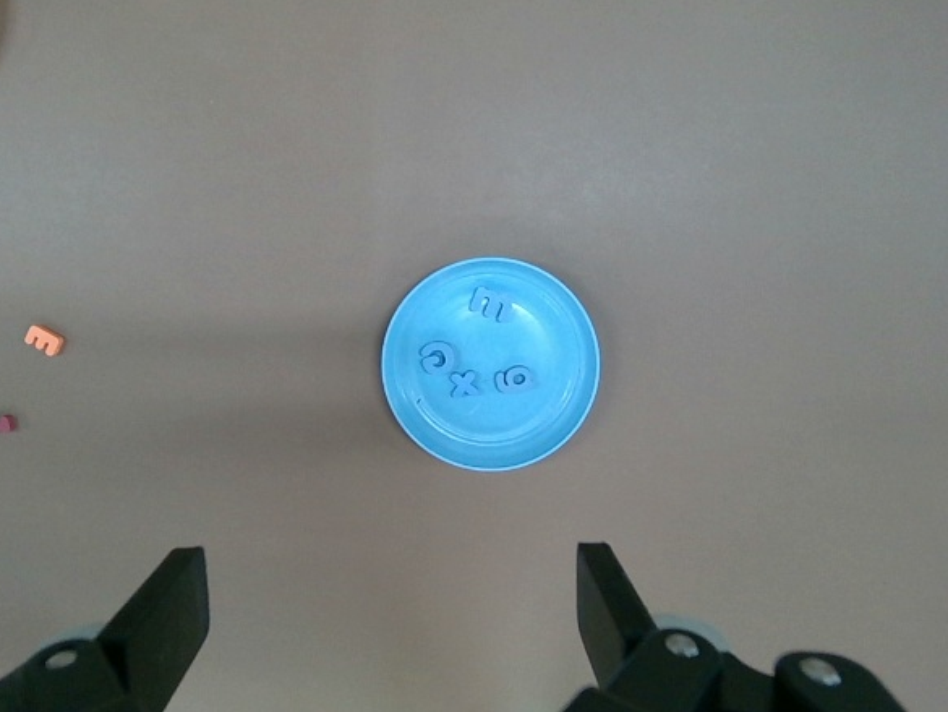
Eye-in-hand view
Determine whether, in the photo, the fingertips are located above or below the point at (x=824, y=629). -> In the photo, the fingertips are above the point at (x=824, y=629).
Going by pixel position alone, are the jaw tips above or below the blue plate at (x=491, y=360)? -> The jaw tips appear below the blue plate at (x=491, y=360) in the shot.
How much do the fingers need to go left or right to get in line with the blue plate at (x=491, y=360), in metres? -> 0.069 m to the right, approximately.
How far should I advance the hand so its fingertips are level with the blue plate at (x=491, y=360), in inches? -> 16.6 in from the fingertips.
